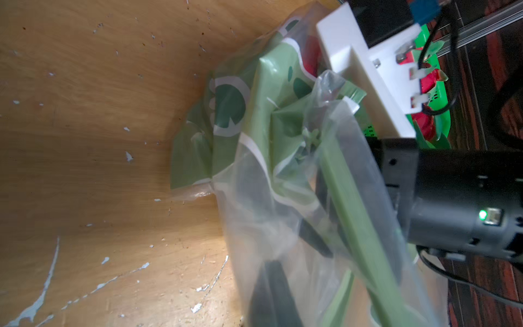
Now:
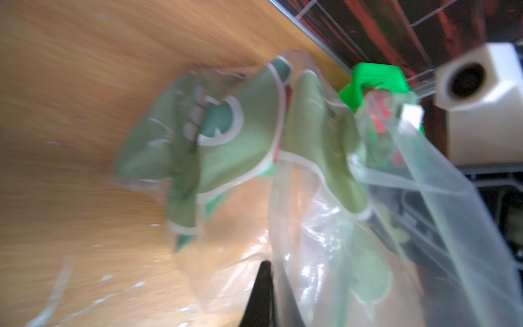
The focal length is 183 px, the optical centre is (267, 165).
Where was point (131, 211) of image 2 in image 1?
[126, 184]
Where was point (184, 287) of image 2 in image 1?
[196, 266]
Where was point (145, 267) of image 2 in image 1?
[149, 247]
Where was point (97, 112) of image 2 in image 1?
[68, 63]
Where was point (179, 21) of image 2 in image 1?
out of view
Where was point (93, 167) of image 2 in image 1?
[71, 132]
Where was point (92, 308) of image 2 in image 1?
[93, 294]
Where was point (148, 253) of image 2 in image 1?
[152, 231]
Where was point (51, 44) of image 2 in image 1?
out of view
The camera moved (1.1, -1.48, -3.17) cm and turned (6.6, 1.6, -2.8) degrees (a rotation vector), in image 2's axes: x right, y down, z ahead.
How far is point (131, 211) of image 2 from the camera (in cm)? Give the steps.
Same point in image 1: (126, 184)
Lens distortion: small
Corrected for the turn = (126, 184) rotated by (-6.6, -1.6, 2.8) degrees = (114, 199)
Parallax in x = 114 - 131 = -17 px
Pixels from centre = 114 - 267 = -153 px
Depth = (focal length · move right - pixels from centre · move ahead) / parallax = (183 · 1.1 - (-153) · (-3.17)) / (-17) = (201.3 - 485.01) / (-17) = -283.71 / (-17) = 16.7 cm
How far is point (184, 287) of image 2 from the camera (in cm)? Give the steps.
Same point in image 1: (196, 266)
Lens distortion: small, but non-square pixels can throw off triangulation
Depth ≈ 18.1 cm
